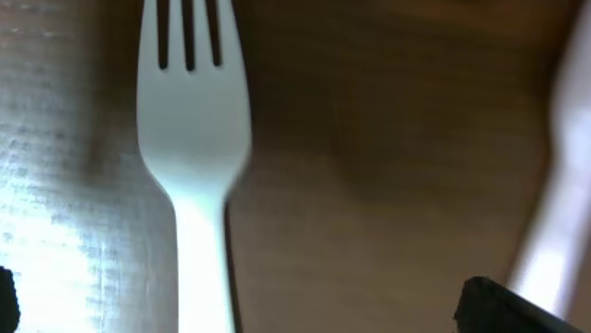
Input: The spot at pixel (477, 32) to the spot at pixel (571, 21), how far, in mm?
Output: Approximately 25 millimetres.
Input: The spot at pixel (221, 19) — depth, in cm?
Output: That's 10.9 centimetres.
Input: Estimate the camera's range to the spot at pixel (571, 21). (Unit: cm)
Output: Close to 12.8 centimetres.
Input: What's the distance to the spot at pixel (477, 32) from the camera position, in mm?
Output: Looks like 124 millimetres.
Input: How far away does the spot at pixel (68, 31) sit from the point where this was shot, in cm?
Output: About 10.3 centimetres from the camera.
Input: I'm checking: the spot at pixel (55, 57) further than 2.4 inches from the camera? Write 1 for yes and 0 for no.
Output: 1
